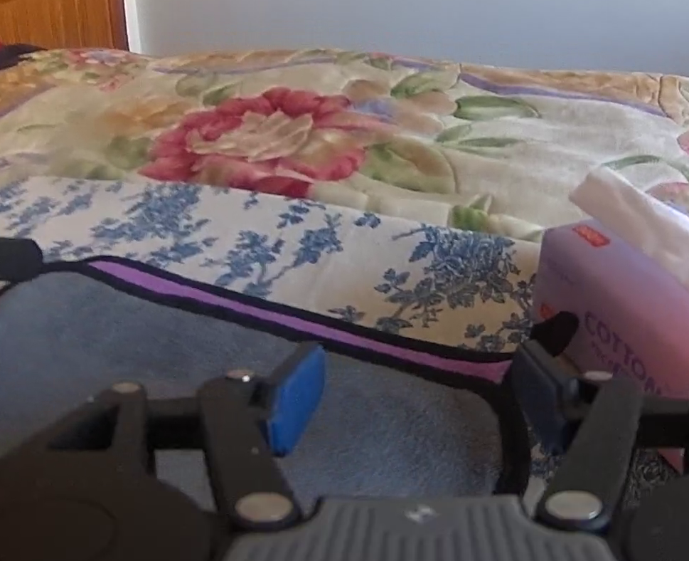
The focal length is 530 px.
Judging from the image, how far is the surface at [581, 338] from the surface at [269, 156]?
Options: 2.300 metres | 0.688 metres | 1.258 metres | 0.377 metres
=> 0.377 metres
Need depth of the surface at [269, 156] from the camera.
Options: 0.838 metres | 0.510 metres | 2.261 metres | 1.377 metres
=> 0.510 metres
Between the surface at [459, 8] and the surface at [122, 399], which is further from where the shot was taken?
Options: the surface at [459, 8] | the surface at [122, 399]
=> the surface at [459, 8]
Check whether the distance from the camera to the surface at [581, 338] exceeds 0.089 metres.
Options: Yes | No
=> Yes
